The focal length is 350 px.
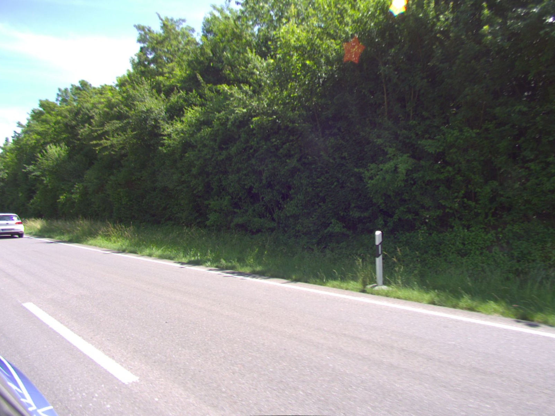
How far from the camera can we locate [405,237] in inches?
402

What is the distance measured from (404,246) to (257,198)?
820 centimetres

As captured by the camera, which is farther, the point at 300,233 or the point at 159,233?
the point at 159,233

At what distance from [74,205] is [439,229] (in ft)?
109

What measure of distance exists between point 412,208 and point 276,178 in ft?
18.7

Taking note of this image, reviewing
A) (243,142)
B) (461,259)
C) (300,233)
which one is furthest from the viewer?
(243,142)

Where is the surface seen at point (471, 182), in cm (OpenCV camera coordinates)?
(572, -73, 998)

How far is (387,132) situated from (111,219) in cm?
2332

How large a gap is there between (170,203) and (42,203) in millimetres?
27893

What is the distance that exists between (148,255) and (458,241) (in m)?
10.3

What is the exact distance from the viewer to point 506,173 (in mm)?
9285

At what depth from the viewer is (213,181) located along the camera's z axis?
1718 cm

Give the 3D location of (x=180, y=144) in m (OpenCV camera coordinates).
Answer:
(-5.03, -3.24, 18.26)

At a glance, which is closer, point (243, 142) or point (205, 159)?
point (243, 142)

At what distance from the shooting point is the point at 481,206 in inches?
362

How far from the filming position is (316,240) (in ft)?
38.9

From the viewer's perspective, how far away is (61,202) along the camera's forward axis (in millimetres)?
32911

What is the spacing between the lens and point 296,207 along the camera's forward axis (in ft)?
44.6

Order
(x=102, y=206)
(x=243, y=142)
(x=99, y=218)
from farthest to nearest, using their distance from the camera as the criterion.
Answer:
1. (x=99, y=218)
2. (x=102, y=206)
3. (x=243, y=142)

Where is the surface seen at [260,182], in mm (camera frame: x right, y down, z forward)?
(-720, -1089, 15068)

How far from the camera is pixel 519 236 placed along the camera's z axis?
854 centimetres

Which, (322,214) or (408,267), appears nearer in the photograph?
(408,267)

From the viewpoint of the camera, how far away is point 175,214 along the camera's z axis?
1996cm
